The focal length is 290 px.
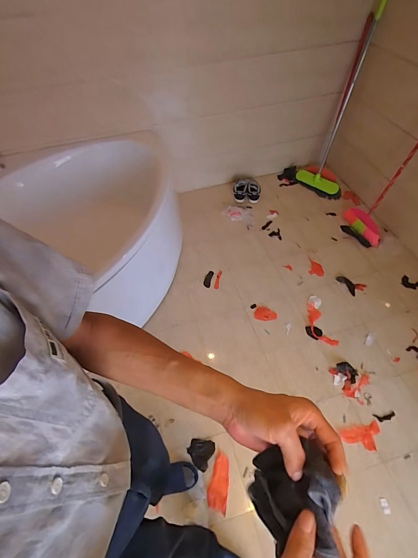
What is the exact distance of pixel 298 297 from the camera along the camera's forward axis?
5.582 feet

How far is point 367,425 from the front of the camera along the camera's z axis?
4.262ft

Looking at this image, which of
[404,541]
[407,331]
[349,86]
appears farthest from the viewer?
[349,86]

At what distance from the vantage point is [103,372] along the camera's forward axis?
15.76 inches

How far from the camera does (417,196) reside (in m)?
1.71

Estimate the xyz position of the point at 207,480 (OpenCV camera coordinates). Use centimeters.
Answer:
(-0.5, 84.3, 121.3)

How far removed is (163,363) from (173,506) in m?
1.12

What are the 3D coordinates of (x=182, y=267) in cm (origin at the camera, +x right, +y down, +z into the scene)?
(-16.4, -7.3, 182.4)

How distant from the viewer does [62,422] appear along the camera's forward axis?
27.9 centimetres

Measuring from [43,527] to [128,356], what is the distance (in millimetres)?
180

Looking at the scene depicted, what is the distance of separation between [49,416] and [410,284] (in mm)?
1975

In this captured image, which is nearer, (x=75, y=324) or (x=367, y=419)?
(x=75, y=324)

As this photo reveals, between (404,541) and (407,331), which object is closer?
(404,541)

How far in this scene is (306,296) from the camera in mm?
1702

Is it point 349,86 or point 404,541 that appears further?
point 349,86

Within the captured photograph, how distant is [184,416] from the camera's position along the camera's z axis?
1.35 m

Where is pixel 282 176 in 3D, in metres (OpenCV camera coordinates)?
(0.586, -0.823, 2.323)

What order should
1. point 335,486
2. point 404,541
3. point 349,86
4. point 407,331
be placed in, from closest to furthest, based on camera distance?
1. point 335,486
2. point 404,541
3. point 407,331
4. point 349,86

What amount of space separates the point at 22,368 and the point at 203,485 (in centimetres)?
126.5

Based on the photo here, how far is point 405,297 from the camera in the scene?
1679 millimetres

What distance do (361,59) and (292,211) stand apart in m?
0.98

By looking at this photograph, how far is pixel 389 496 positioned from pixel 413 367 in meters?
0.60

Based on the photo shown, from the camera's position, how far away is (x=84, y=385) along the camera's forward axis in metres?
0.31
